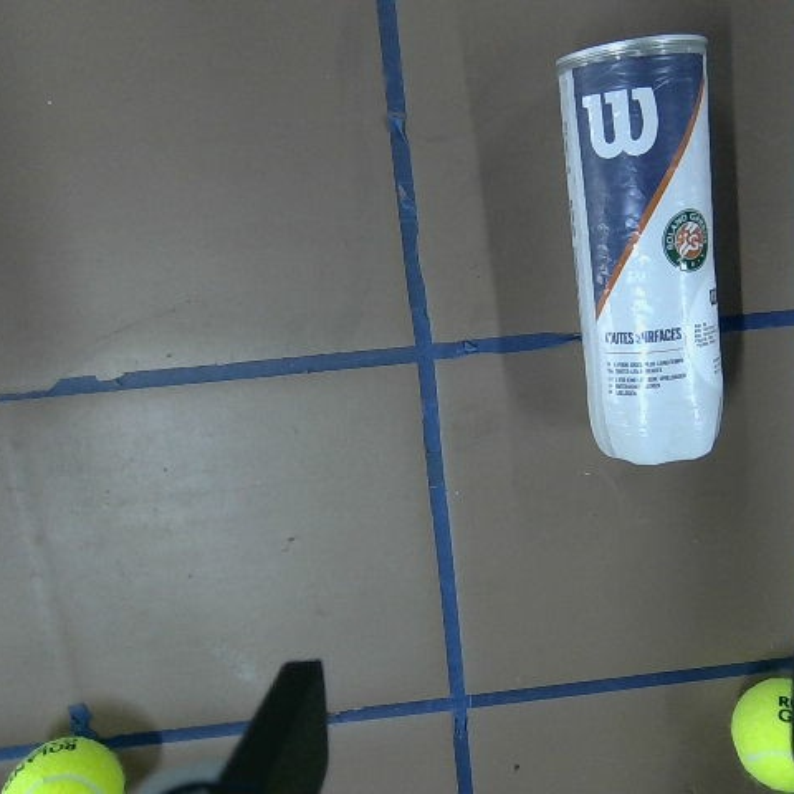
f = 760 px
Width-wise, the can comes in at 70 mm.
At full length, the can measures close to 211 mm.
